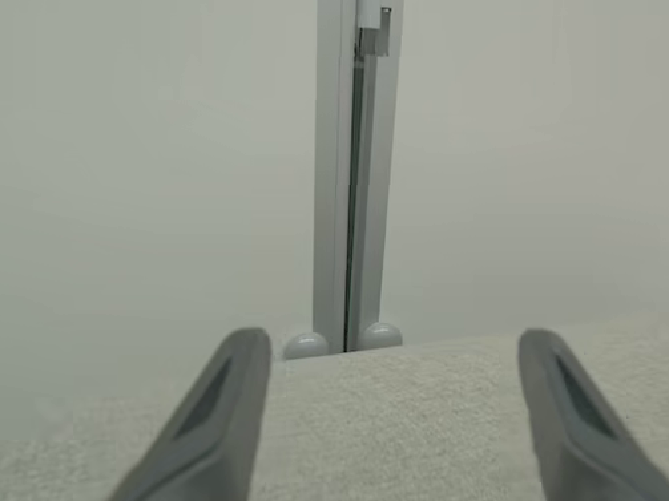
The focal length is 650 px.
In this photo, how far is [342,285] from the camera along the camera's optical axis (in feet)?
1.852

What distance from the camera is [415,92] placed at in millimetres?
530

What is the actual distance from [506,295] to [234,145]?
29.5 centimetres

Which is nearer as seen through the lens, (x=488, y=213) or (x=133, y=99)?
(x=133, y=99)

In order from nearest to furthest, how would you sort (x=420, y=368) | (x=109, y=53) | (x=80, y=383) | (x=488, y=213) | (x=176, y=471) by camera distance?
(x=176, y=471)
(x=420, y=368)
(x=109, y=53)
(x=80, y=383)
(x=488, y=213)

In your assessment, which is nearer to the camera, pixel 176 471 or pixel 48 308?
pixel 176 471

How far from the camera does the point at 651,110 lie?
60.4 centimetres

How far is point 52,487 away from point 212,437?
0.480 ft

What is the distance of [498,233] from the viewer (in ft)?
1.961

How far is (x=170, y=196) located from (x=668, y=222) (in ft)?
1.623

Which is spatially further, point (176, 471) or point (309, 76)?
point (309, 76)

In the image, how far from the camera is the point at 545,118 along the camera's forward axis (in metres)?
0.572

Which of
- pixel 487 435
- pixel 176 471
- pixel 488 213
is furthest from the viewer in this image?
pixel 488 213

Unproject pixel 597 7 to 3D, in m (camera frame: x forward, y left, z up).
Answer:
(0.553, -0.226, 0.209)

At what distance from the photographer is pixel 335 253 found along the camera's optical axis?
1.817 ft

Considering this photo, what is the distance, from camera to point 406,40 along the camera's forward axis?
20.27 inches

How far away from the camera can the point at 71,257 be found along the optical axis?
0.488 meters

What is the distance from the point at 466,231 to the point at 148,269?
27.1cm

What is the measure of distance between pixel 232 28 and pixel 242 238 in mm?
152

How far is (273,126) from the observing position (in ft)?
1.650

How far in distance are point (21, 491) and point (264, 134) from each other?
13.68 inches

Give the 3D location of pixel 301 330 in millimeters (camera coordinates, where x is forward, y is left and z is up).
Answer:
(561, 28, -68)

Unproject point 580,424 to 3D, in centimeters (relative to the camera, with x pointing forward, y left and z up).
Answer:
(7.8, -3.1, -2.2)
